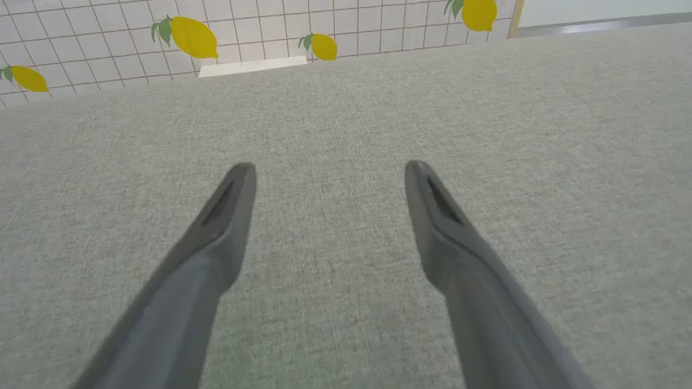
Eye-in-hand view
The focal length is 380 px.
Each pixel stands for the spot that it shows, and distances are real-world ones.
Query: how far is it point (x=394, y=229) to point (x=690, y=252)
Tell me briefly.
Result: I'd say 10.8 cm.
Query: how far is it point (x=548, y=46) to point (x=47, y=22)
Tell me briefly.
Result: I'd say 80.2 cm.
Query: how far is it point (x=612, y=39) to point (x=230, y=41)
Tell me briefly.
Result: I'd say 63.7 cm.
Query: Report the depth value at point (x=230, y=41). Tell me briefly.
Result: Roughly 72.5 cm from the viewpoint.
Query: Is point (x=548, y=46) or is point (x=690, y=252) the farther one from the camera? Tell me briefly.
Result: I think point (x=548, y=46).
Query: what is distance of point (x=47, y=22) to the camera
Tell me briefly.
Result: 62.5 cm.
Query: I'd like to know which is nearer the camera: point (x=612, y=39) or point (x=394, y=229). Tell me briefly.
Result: Point (x=394, y=229) is the nearer one.
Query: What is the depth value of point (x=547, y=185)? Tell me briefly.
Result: Approximately 17.6 cm.
